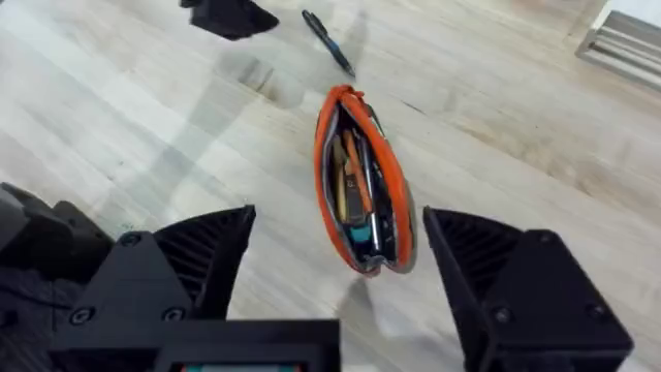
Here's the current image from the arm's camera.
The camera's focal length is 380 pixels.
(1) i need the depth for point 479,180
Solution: 46.4 centimeters
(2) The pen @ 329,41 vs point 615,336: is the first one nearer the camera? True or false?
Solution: false
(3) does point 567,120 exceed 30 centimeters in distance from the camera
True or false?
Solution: true
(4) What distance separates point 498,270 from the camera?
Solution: 12.9 centimeters
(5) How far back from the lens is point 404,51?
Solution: 53.9 centimeters
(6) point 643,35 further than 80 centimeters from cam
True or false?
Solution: false
